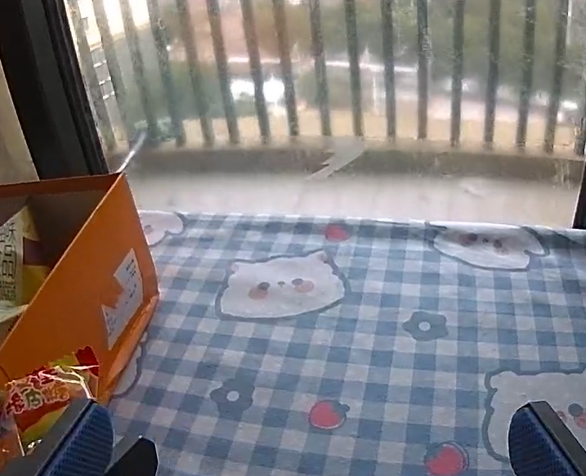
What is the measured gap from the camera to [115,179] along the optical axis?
35.0 cm

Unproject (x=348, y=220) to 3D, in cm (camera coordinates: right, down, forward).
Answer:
(5.2, -1.7, 47.3)

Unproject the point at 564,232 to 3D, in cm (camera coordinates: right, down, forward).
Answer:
(24.5, -0.7, 40.9)

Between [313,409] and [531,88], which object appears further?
[531,88]

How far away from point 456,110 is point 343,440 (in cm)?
46.0

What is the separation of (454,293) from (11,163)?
2.60 metres

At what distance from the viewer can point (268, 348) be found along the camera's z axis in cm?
35.2

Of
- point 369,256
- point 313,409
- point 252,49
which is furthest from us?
point 252,49

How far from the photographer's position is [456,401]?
11.57 inches

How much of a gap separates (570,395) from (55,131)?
0.69 metres

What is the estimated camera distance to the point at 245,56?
0.63 m

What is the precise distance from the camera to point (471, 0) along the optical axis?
20.30 inches

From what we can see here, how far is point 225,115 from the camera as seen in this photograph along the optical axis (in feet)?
2.25

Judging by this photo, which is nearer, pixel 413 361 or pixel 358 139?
pixel 413 361

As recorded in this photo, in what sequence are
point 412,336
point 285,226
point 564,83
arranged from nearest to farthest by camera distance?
1. point 412,336
2. point 285,226
3. point 564,83

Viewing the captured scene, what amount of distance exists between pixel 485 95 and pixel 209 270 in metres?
0.40

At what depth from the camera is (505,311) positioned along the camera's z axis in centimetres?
35.2

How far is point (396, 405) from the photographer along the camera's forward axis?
29.9 cm

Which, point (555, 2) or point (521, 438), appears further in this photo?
point (555, 2)

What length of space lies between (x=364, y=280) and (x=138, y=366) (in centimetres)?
18.8

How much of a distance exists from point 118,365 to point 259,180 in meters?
0.44

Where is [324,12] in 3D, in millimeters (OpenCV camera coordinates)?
(36, -274, 569)

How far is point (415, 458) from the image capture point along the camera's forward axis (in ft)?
0.87
